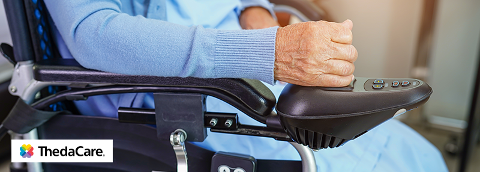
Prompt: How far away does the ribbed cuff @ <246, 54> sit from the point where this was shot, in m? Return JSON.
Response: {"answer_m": 0.433}

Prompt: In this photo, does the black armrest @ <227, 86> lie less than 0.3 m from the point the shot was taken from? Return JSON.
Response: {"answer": false}

